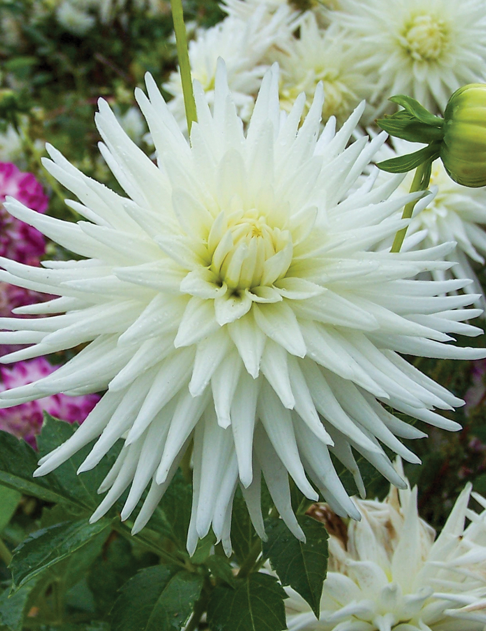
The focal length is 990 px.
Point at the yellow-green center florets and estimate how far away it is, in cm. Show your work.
Location: (248, 250)
Endpoints: (208, 244), (291, 257)
Size in pixels = sqrt((291 - 208)^2 + (257 - 244)^2) = 84 px
True size: about 2.6 cm
Distance from the camera = focal length * true size / size in pixels = 990 * 2.6 / 84 = 30.6 cm
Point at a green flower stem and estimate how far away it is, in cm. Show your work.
Location: (409, 207)
Endpoints: (393, 251), (428, 160)
Size in pixels = sqrt((428 - 393)^2 + (251 - 160)^2) = 97 px
True size: about 3.2 cm
Distance from the camera = focal length * true size / size in pixels = 990 * 3.2 / 97 = 32.7 cm
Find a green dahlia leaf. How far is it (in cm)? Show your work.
Location: (50, 548)
Endpoints: (11, 571), (109, 519)
Size in pixels = sqrt((109 - 11)^2 + (571 - 519)^2) = 111 px
True size: about 3.7 cm
Distance from the camera = focal length * true size / size in pixels = 990 * 3.7 / 111 = 33.0 cm
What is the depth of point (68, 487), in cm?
36.6
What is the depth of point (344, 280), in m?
0.300
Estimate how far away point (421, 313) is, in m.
0.306
